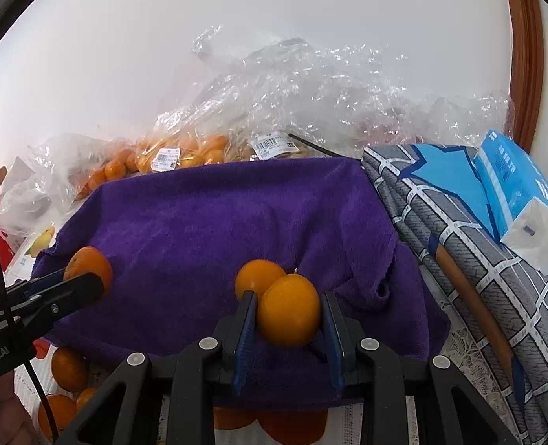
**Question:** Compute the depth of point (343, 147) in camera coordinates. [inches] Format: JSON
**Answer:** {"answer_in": 10.6}

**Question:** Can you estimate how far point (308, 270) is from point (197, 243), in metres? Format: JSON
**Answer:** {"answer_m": 0.102}

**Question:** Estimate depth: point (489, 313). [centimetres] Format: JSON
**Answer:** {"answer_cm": 9.5}

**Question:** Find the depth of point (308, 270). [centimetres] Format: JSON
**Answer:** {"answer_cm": 17.0}

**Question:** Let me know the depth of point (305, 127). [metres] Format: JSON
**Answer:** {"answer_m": 0.292}

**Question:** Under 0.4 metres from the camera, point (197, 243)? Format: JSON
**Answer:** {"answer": true}

